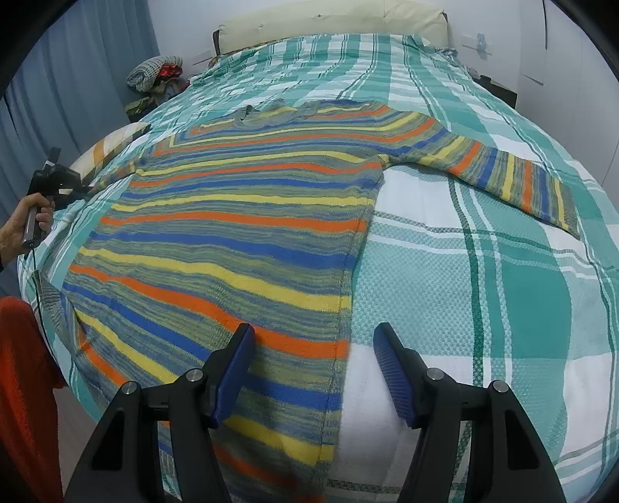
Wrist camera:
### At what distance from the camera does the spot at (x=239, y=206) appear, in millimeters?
196 millimeters

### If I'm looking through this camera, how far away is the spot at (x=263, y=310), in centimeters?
13.5 centimeters

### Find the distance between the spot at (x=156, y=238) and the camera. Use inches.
7.5 inches

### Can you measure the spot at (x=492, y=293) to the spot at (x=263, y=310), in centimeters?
14.7 centimeters

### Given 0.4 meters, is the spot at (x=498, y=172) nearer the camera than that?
yes

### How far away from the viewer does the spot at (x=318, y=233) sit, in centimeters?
16.3 centimeters

